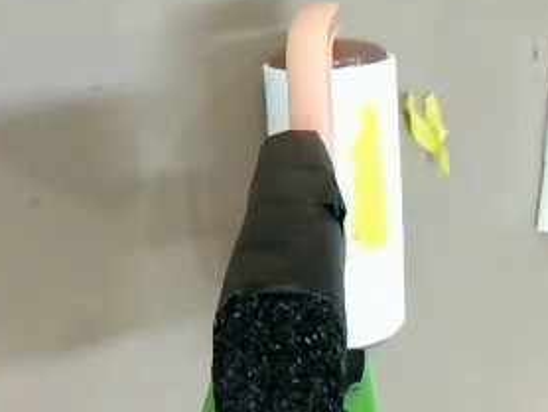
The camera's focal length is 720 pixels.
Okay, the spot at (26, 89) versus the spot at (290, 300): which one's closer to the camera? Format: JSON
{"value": "spot at (290, 300)"}

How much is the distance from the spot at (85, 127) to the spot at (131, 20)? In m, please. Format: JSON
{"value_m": 0.038}

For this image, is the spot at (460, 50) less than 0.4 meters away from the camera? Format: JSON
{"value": true}

